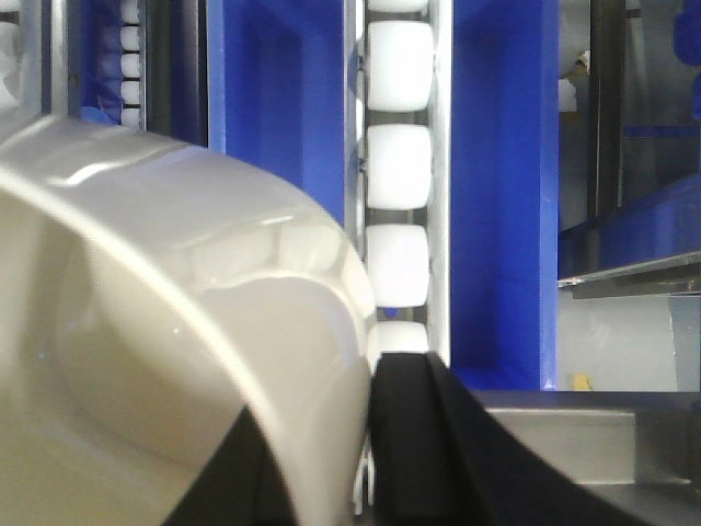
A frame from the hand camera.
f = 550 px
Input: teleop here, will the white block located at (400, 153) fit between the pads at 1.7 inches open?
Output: yes
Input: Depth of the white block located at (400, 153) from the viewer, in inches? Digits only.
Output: 7.8
